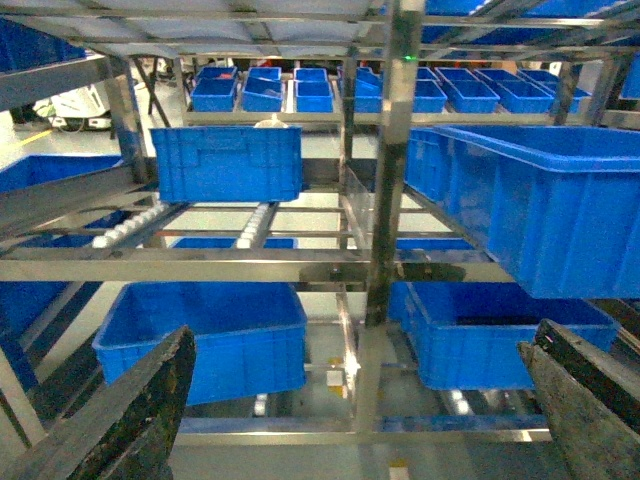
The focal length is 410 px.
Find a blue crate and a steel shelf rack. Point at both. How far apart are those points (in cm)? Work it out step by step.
Blue crate: at (207, 164), depth ≈ 87.0 cm
Steel shelf rack: at (58, 209), depth ≈ 89.7 cm
Offset across the image ≈ 35.3 cm
Depth offset = 89.7 − 87.0 = 2.7 cm
Total distance = √(offset across the image² + depth offset²) = √(35.3² + 2.7²) = 35.4 cm
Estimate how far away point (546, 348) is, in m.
0.097
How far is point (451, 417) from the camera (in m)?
0.867
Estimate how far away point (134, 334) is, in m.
1.007
